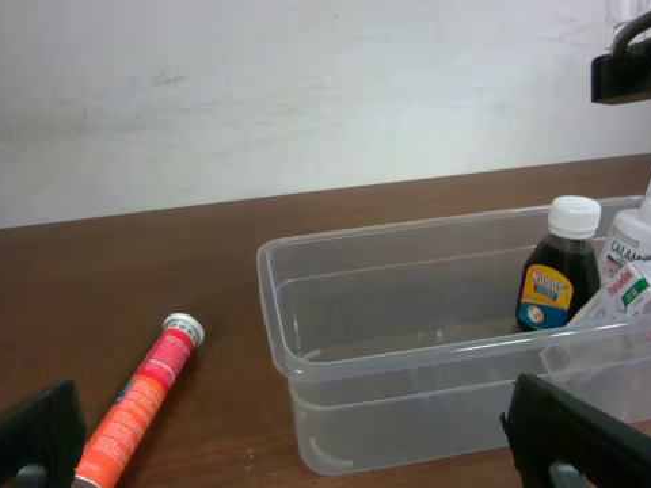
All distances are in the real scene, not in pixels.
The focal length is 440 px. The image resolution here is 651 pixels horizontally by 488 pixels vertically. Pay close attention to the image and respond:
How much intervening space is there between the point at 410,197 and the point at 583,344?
0.397 m

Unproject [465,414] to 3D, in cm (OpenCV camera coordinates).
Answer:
(7.9, 9.6, 25.1)

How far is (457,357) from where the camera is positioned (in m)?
0.223

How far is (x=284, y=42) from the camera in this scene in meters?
0.549

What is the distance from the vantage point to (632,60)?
225 mm

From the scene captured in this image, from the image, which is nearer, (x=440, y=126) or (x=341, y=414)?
(x=341, y=414)

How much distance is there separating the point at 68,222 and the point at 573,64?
0.747 metres

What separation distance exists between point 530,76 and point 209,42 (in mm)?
450

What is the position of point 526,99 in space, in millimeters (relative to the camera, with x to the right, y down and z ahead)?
(294, -211, 659)

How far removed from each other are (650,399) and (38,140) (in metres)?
0.662

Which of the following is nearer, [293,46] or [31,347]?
[31,347]

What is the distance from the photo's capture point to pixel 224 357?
35.2cm

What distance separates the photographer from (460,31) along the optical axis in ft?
1.944

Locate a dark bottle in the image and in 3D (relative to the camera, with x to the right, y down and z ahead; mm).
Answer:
(552,277), at (166, 24, 331)

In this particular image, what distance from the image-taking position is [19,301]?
0.424m

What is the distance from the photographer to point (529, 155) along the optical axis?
70.2 cm

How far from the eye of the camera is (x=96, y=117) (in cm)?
53.9

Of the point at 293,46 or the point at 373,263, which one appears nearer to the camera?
the point at 373,263

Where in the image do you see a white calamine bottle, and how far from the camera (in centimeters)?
[650,232], 31.3 centimeters
